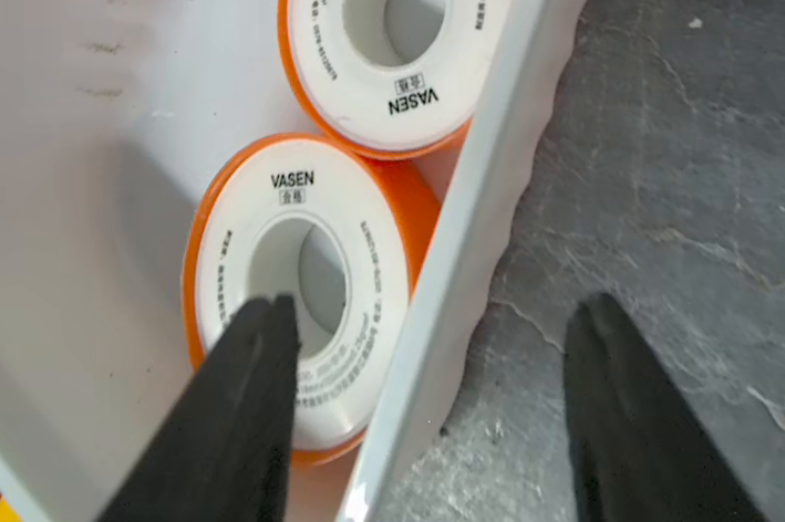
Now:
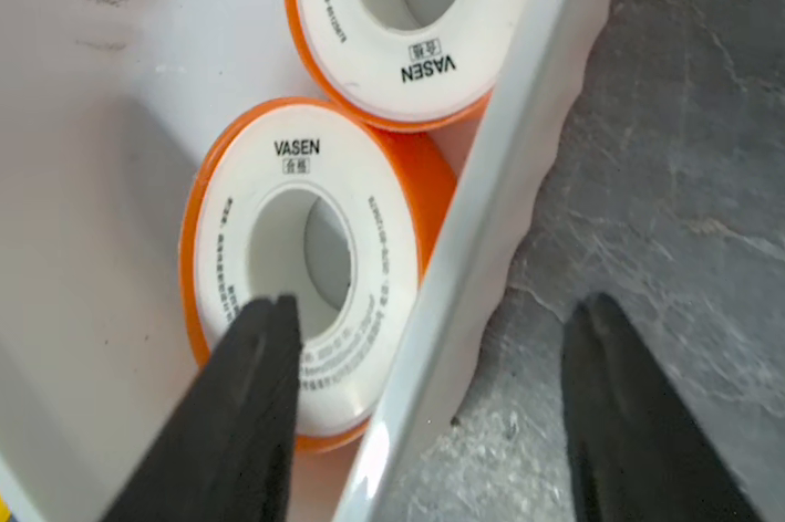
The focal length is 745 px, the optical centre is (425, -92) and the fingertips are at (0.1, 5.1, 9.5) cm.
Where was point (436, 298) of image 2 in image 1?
[425, 312]
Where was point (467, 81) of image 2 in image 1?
[449, 110]
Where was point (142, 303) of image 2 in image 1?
[143, 337]
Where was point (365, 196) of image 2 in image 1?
[358, 221]
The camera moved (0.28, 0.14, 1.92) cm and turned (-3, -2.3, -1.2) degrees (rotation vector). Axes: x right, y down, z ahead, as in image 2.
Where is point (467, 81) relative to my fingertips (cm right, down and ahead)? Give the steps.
Match in image 1: (449, 110)
Lens distortion: small, but non-square pixels can throw off triangulation
Depth ≈ 16.1 cm
Right of the camera ≈ 0.9 cm
Down from the camera ≈ 3.5 cm
Offset = (right, down, depth) − fingertips = (0.9, 3.5, 16.1) − (0.1, 5.1, 9.5) = (0.8, -1.6, 6.6) cm
Would closing now pinch that exact spot? no
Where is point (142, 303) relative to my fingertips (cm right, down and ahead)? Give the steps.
Match in image 1: (143, 337)
Lens distortion: small
Without the rotation = (143, 337) rotated by (3, 2.3, 1.2) degrees = (176, 276)
Parallax in x = 176 − 142 = 34 px
Pixels from centre = 176 − 425 = -249 px
Depth = (focal length × move right − pixels from centre × move ahead) / parallax = (745 × 0.28 − (-249) × 1.92) / 34 = (208.6 − (-478.08)) / 34 = 686.68 / 34 = 20.2 cm
Right of the camera ≈ -7.7 cm
Down from the camera ≈ 10.0 cm
Offset = (right, down, depth) − fingertips = (-7.7, 10.0, 20.2) − (0.1, 5.1, 9.5) = (-7.8, 4.9, 10.7) cm
Would closing now pinch that exact spot? no
